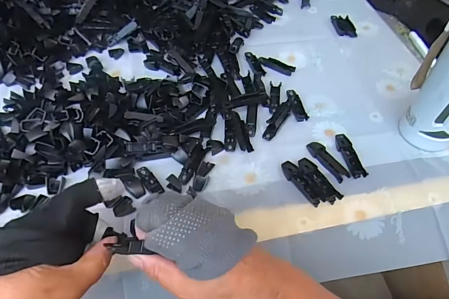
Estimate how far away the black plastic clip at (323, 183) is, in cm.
41.4
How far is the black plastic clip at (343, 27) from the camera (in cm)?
62.9
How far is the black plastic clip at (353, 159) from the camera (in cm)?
44.3
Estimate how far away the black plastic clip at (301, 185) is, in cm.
41.3
